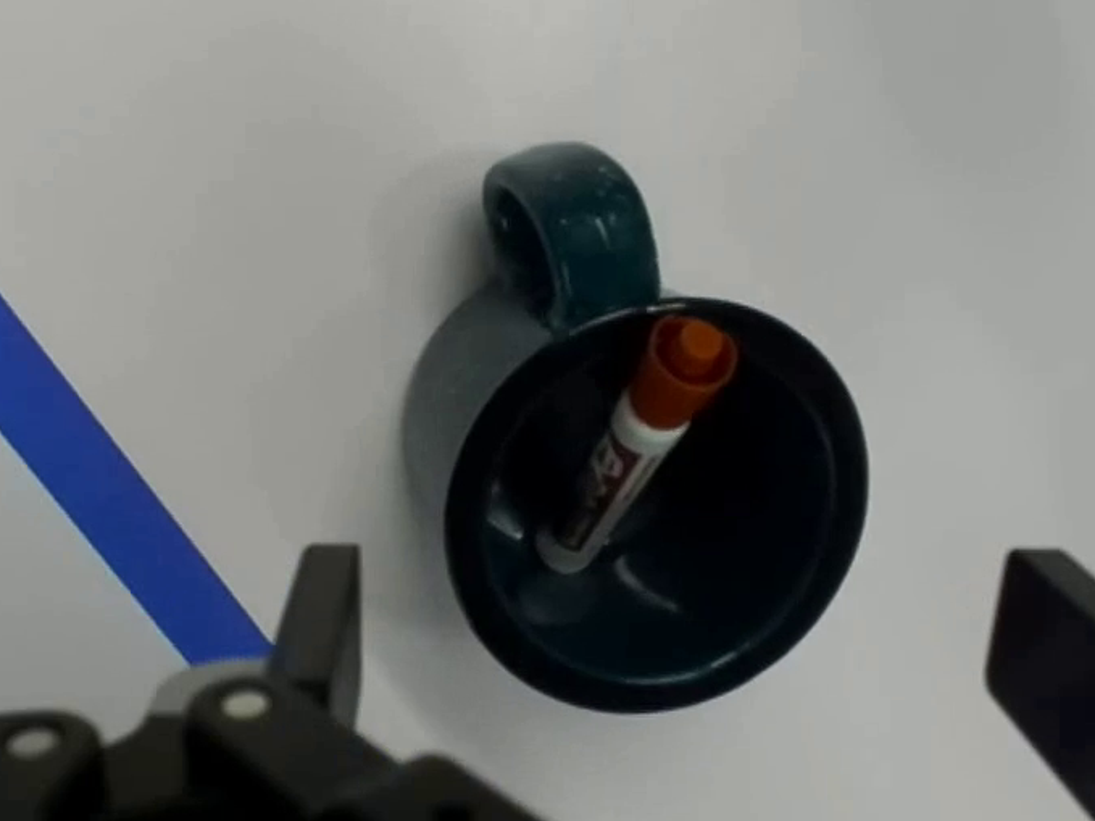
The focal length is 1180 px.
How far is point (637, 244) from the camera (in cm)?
26.6
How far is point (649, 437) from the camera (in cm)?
27.1
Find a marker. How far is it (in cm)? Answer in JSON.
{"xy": [687, 365], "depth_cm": 24.8}
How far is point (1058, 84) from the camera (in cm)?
35.4
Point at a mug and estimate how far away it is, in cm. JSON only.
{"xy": [637, 634], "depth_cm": 30.9}
